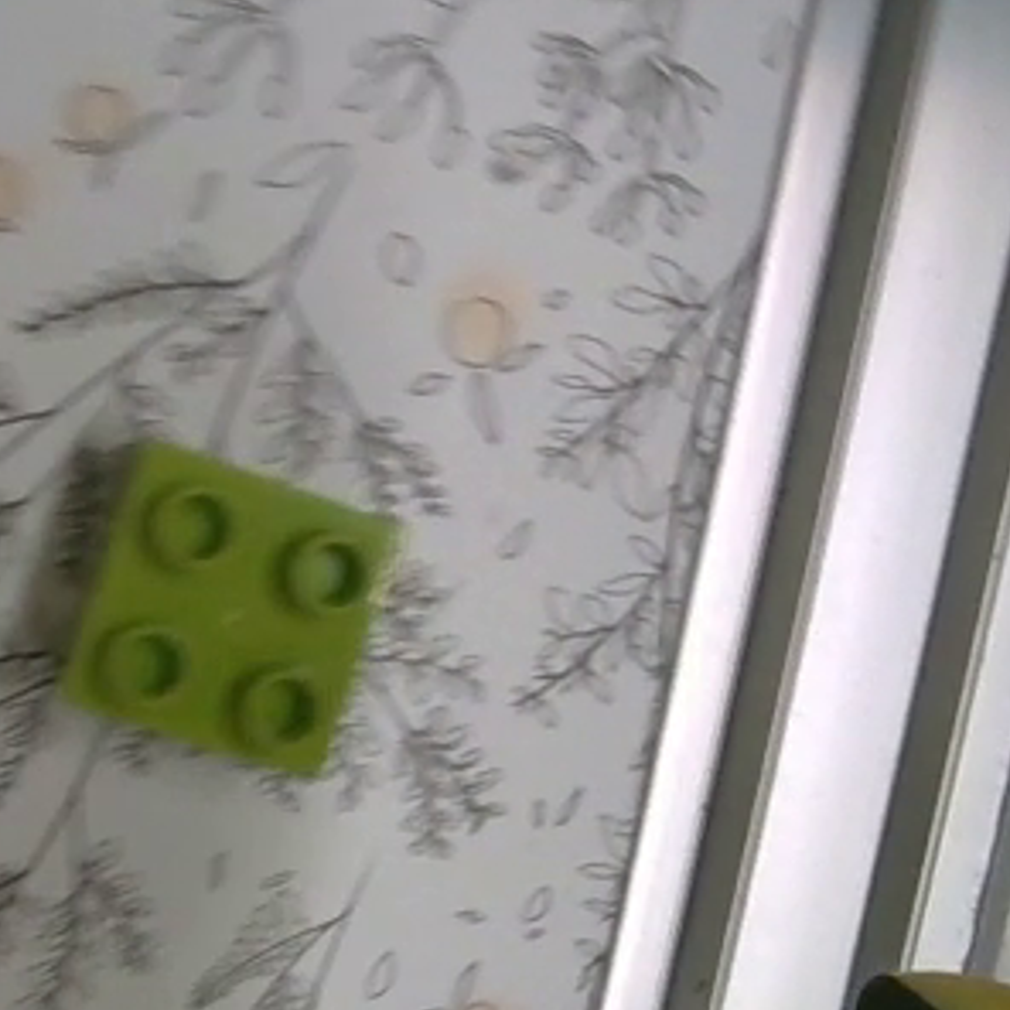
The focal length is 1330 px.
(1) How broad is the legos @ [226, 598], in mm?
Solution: Approximately 31 mm
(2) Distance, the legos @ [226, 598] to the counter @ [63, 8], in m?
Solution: Approximately 0.074 m
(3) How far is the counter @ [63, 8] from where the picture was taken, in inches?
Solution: Approximately 6.3 in
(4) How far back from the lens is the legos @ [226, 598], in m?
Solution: Approximately 0.149 m
